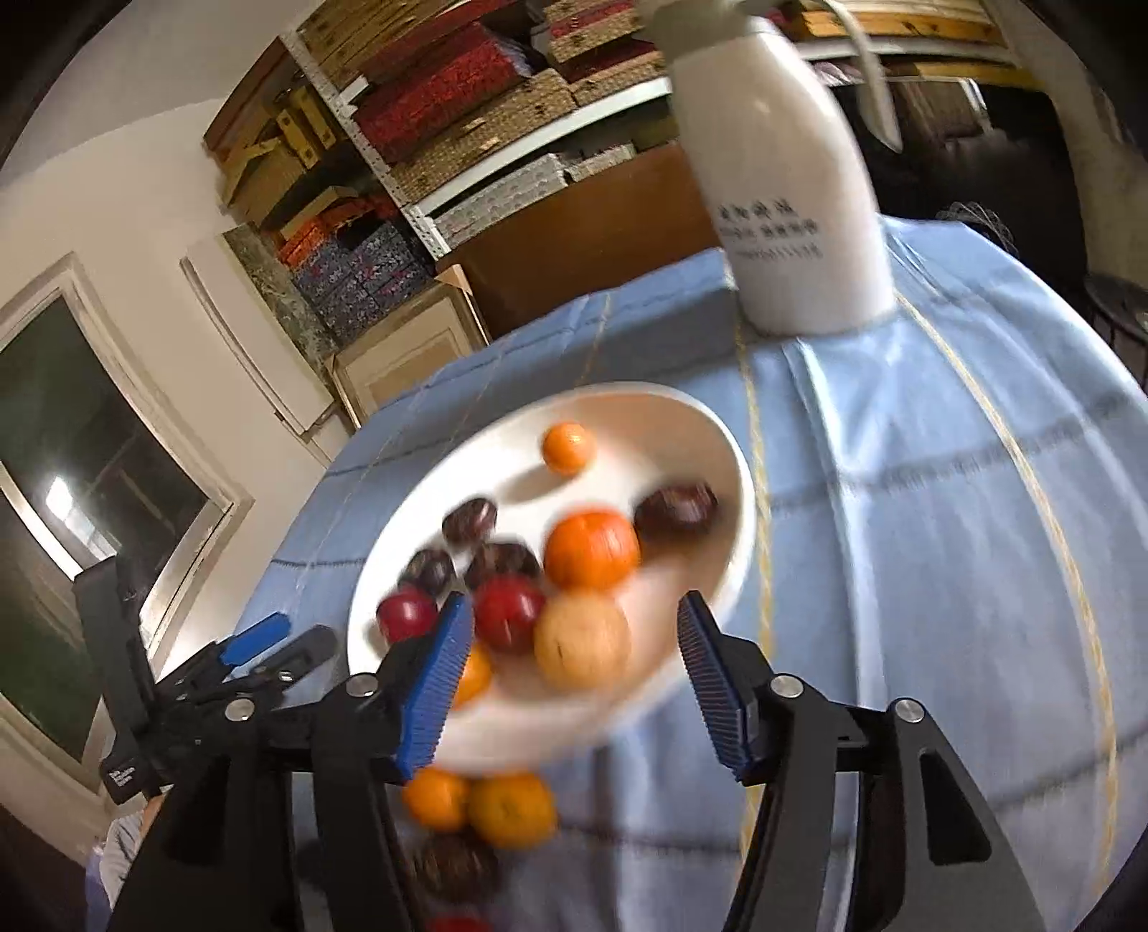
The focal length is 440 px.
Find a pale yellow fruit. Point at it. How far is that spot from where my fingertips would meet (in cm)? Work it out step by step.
Where the fingertips would meet: at (581, 609), depth: about 12.9 cm
Pale yellow fruit: at (583, 640), depth: about 16.9 cm
Ahead = object depth - fingertip depth = 16.9 - 12.9 = 4.0 cm
Right of the fingertips: about 0.1 cm
Down from the fingertips: about 2.4 cm
Total distance = sqrt(ahead^2 + right^2 + down^2) = sqrt(4.0^2 + 0.1^2 + 2.4^2) = 4.7 cm
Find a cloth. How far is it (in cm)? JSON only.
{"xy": [933, 538], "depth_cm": 15.3}
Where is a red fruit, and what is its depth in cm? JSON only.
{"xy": [508, 614], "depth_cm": 19.6}
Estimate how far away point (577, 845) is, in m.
0.139
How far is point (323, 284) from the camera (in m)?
1.291
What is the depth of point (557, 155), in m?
0.932
